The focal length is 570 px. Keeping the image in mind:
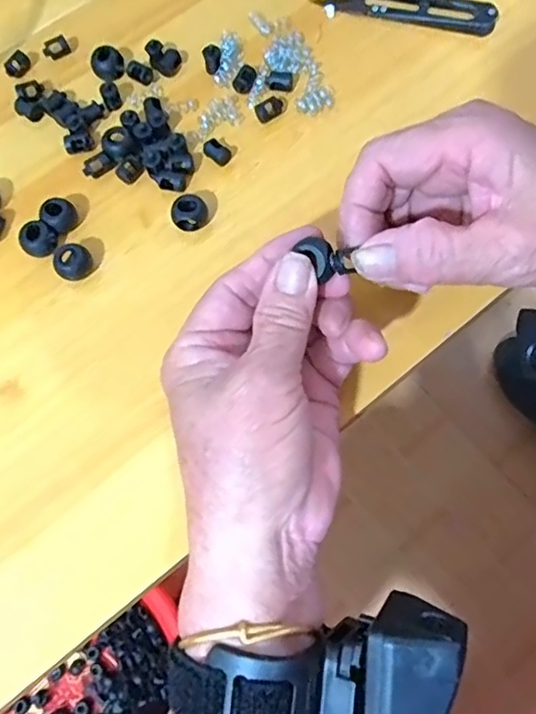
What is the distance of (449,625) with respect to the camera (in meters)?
0.190

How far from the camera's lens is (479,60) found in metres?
0.306

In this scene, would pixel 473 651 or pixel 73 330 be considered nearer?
pixel 73 330

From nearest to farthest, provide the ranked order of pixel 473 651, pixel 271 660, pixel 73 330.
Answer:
pixel 271 660 → pixel 73 330 → pixel 473 651

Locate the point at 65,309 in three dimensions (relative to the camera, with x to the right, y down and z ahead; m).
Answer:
(-0.096, -0.023, 0.272)

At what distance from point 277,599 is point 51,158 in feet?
0.805

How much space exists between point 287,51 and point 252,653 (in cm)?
29.0

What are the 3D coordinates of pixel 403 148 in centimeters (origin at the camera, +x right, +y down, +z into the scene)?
(4.7, -7.2, 19.8)

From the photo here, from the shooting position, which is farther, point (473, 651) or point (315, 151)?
point (473, 651)

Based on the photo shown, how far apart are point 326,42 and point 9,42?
18.3 cm

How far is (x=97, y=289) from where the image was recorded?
275mm

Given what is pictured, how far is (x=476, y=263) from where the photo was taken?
190 millimetres

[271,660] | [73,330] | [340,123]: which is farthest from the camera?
[340,123]

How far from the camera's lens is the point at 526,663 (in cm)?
60.7

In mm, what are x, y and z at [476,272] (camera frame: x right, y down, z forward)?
(70, -28, 191)

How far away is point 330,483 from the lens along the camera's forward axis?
8.33 inches

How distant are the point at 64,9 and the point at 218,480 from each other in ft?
1.000

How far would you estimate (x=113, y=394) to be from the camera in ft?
0.834

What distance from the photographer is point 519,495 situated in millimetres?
693

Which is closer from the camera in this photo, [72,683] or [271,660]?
[271,660]

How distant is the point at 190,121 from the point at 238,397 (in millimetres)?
182

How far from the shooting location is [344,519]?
0.678 m

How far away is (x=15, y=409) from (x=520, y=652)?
60.3 cm
